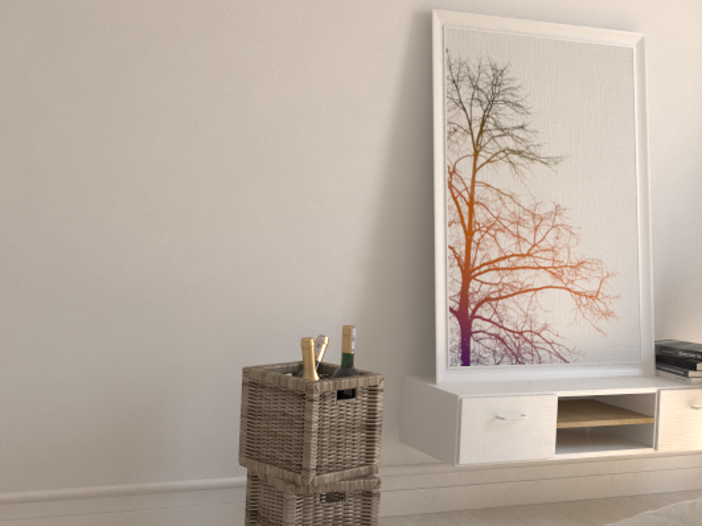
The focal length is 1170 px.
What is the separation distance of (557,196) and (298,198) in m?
0.90

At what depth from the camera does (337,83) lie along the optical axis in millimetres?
3556

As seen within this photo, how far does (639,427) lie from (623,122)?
1.01 meters

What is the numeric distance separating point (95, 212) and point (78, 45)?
0.47 meters

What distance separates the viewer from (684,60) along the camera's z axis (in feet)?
13.7

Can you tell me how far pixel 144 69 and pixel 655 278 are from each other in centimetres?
198

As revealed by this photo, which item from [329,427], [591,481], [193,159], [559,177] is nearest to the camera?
[329,427]

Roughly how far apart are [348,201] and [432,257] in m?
0.36

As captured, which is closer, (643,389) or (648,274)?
(643,389)

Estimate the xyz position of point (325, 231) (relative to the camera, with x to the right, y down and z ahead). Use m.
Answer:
(-0.08, -0.10, 3.58)

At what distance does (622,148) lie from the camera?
3992mm

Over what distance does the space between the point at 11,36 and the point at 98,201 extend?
51 cm

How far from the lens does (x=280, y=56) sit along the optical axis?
11.4 feet

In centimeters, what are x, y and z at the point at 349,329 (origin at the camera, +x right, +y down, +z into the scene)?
(-1, 18, 316)

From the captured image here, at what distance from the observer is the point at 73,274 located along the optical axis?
3.23m

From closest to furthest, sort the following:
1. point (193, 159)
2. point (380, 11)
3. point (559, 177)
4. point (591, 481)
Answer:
point (193, 159), point (380, 11), point (559, 177), point (591, 481)

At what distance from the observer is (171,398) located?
3394mm

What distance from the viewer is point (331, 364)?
3.31m

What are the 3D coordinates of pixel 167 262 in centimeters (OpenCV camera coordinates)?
(-53, 0, 335)

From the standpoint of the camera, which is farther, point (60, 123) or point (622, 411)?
point (622, 411)

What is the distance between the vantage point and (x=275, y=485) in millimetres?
3093

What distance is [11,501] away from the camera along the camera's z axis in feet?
10.5

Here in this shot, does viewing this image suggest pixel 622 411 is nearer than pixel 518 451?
No
